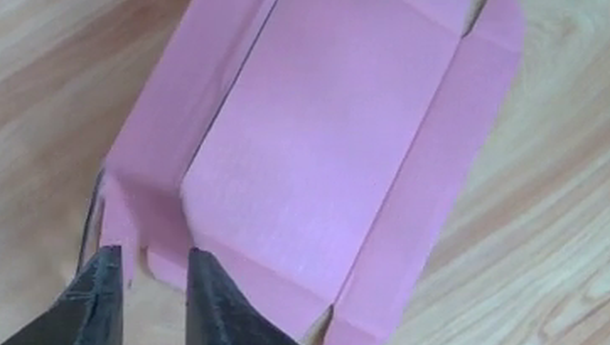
* **point x=147, y=103 depth estimate:** 6.3 in
* **point x=186, y=180 distance from viewpoint:** 6.0 in
* **camera distance difference point x=524, y=194 vs point x=105, y=325:** 8.3 in
* **range point x=186, y=180 to point x=304, y=162:** 5.0 in
* **3D distance between point x=147, y=103 and point x=366, y=320:** 6.0 in
* **point x=304, y=162 depth estimate:** 10.9 in
* **point x=366, y=320 z-depth:** 11.1 in
* **estimated depth of point x=34, y=297:** 9.5 in
